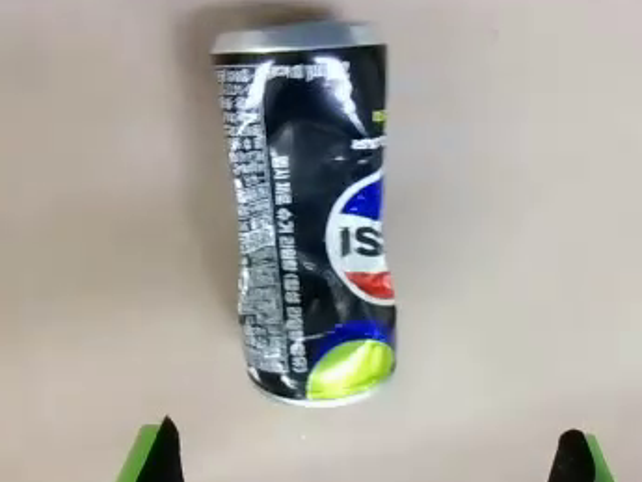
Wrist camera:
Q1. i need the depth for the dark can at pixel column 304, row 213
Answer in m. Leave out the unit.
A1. 0.175

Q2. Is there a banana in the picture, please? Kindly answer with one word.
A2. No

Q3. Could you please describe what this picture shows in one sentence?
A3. A dented black Pepsi can with a lime-green patch lies on a plain pale surface, with the dark and green tips of a gripper at the bottom edge.

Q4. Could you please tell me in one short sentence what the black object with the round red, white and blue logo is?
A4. It is a dented drink can.

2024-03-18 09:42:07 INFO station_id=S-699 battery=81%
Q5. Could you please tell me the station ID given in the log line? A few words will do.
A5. Station ID S-699

